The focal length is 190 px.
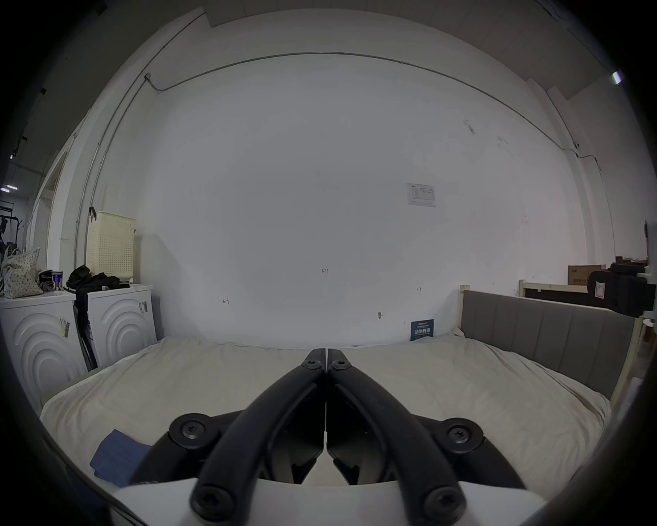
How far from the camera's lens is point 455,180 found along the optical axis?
47.49 inches

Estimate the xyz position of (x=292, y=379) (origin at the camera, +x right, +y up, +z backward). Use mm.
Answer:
(-16, -51, -75)

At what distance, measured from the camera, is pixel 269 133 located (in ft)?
3.821

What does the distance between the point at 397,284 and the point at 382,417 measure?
1.198 m

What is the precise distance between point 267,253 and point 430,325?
3.851 ft

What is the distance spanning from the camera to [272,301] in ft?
3.754

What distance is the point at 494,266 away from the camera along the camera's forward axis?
120.4 centimetres

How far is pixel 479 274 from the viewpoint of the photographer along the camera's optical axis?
119.6cm

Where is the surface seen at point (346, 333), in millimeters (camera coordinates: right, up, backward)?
(111, -431, -1154)

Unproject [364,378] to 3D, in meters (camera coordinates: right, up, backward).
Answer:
(0.016, -0.051, -0.076)

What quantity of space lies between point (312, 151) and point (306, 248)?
666 mm

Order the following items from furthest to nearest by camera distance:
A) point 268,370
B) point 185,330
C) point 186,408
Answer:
point 185,330 → point 268,370 → point 186,408

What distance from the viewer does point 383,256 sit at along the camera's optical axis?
117.3 cm

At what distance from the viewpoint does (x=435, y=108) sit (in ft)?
4.010

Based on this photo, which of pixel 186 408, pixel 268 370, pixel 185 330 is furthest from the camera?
pixel 185 330

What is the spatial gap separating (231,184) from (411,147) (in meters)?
1.315

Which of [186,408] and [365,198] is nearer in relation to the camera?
[186,408]

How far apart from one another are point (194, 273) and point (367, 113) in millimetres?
1726

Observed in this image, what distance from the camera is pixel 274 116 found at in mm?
1168

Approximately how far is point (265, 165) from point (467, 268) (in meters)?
1.595

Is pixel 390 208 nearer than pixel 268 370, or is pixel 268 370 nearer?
pixel 268 370

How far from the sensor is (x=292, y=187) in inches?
45.78

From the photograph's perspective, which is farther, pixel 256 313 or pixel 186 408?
pixel 256 313
